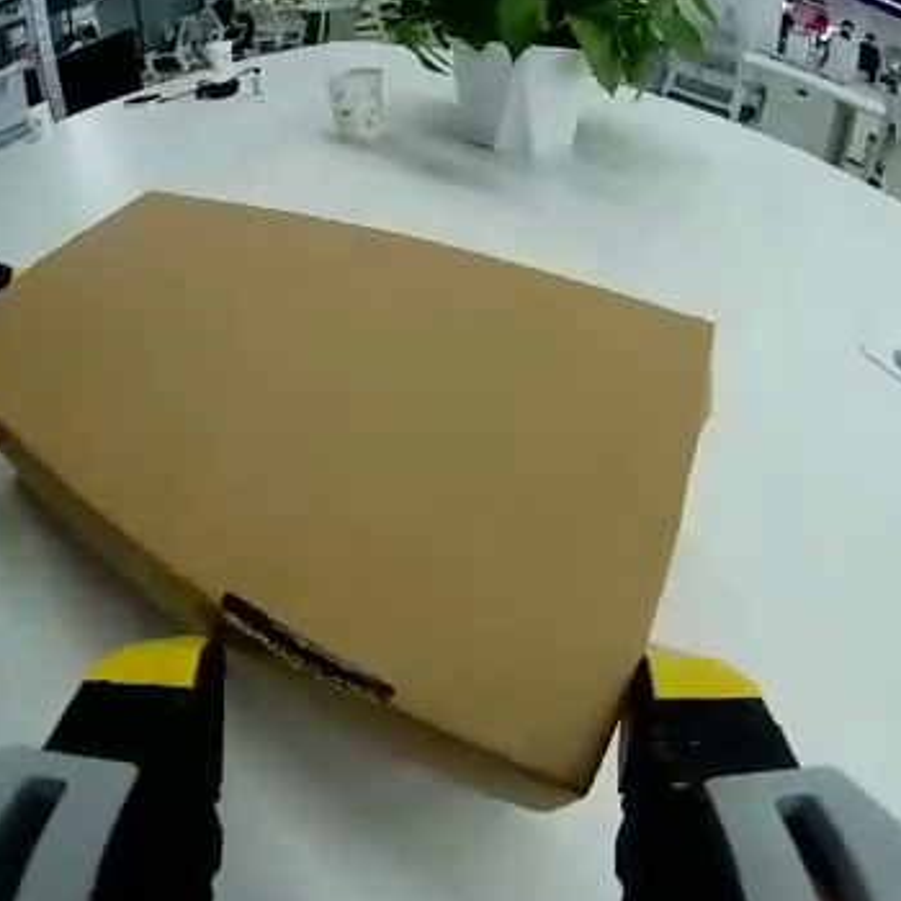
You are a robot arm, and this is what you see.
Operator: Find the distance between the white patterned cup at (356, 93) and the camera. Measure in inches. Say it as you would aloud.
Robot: Twenty-two inches.
